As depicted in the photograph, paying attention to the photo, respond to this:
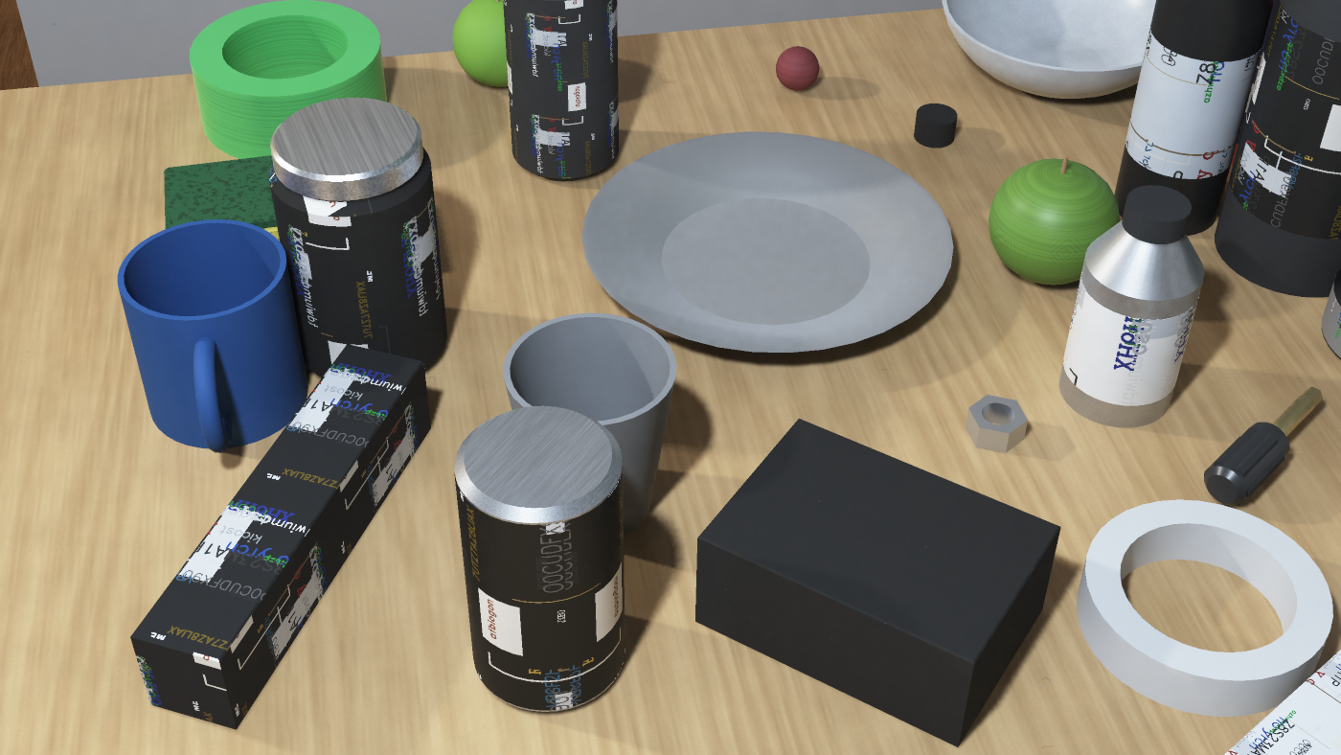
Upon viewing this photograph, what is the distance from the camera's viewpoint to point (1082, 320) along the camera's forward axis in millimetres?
852

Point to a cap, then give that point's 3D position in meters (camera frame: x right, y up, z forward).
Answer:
[935,125], at (0.161, 0.153, 1.053)

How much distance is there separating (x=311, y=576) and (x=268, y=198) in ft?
0.90

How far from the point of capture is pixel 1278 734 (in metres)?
0.69

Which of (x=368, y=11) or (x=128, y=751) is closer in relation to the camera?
(x=128, y=751)

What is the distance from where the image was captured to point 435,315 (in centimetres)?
88.4

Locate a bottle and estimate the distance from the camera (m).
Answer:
(1133, 312), 0.826 m

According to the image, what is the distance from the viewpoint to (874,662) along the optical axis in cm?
72.0

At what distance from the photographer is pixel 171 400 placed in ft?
2.75

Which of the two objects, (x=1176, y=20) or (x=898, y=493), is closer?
(x=898, y=493)

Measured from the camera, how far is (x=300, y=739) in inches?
28.48

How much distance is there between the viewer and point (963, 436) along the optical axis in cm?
86.7

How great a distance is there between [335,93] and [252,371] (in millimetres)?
254

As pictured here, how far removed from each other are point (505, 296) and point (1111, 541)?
0.36 metres

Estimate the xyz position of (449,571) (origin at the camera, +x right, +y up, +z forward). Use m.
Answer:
(-0.102, -0.089, 0.795)

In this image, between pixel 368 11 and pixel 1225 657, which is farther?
pixel 368 11

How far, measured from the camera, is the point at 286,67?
1.11 meters

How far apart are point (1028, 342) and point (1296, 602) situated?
0.22 m

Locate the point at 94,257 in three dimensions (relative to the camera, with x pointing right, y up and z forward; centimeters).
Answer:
(-32.4, 6.8, 97.2)
